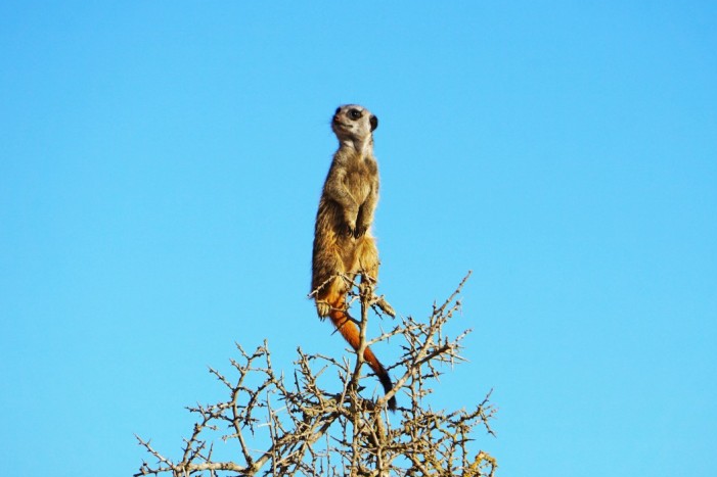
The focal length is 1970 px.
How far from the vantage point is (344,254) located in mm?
14742

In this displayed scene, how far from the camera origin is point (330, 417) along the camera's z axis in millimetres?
9152

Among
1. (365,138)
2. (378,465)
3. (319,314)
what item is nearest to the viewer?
(378,465)

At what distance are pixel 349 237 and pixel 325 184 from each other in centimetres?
64

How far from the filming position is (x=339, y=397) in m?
9.24

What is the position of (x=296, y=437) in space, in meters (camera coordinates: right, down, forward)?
(-0.28, 0.89, 8.76)

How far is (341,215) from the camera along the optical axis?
14.9 metres

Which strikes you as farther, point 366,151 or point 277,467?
point 366,151

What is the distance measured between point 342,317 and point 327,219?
80.3 inches

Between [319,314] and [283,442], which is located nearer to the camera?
[283,442]

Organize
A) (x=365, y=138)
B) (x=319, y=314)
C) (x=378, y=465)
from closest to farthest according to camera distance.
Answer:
(x=378, y=465) → (x=319, y=314) → (x=365, y=138)

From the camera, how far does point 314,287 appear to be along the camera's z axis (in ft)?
47.0

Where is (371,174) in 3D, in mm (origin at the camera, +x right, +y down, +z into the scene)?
(104, -504, 15441)

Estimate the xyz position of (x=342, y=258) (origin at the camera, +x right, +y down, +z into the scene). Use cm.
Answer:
(-12, 15, 1468)

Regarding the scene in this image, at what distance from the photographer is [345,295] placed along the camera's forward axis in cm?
1290

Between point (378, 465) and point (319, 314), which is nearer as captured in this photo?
point (378, 465)

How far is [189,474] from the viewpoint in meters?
8.60

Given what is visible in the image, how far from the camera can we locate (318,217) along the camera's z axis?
49.0ft

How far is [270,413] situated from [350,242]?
6.07m

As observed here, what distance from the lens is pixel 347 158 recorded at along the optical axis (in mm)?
15550

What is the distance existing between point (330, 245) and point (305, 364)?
5.44m

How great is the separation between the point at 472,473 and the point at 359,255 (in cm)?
626

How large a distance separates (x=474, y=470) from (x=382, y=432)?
56 centimetres
